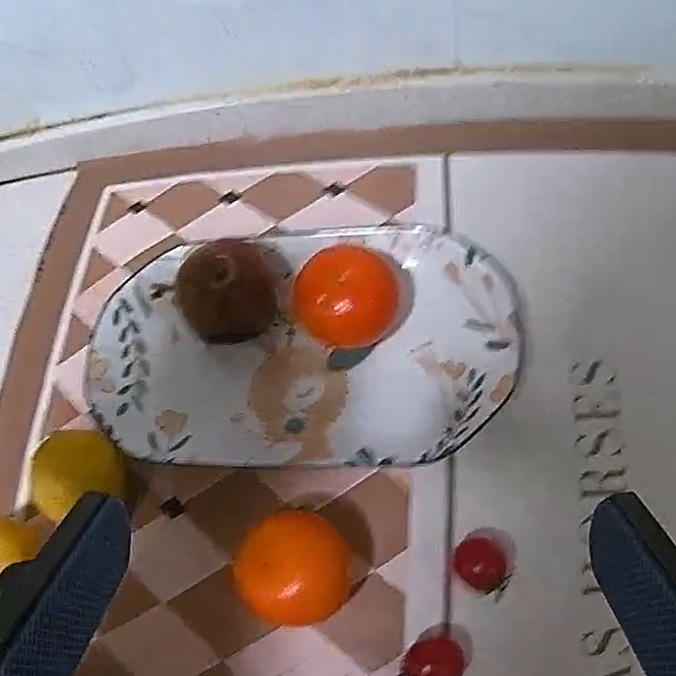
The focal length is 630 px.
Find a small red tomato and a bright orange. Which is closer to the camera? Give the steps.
Small red tomato: at (431, 665), depth: about 27.6 cm
Bright orange: at (347, 293), depth: about 35.0 cm
Depths: 27.6 < 35.0
Answer: small red tomato
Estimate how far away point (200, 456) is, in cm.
34.9
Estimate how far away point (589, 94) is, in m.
0.434
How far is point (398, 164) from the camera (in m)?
0.460
